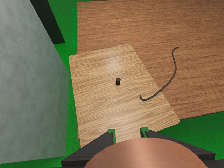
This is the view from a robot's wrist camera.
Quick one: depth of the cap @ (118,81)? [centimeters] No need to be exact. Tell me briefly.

From the viewpoint of this photo, the cap @ (118,81) is 39 cm away.

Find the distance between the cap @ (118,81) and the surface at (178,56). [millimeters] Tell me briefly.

Between the cap @ (118,81) and the surface at (178,56), the distance is 352 mm.

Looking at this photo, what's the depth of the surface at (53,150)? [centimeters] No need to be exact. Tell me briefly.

The surface at (53,150) appears at a camera distance of 81 cm.

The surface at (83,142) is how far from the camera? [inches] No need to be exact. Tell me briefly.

The estimated depth of the surface at (83,142) from the camera is 12 in.

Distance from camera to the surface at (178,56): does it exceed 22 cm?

yes

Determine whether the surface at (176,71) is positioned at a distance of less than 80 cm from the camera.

yes

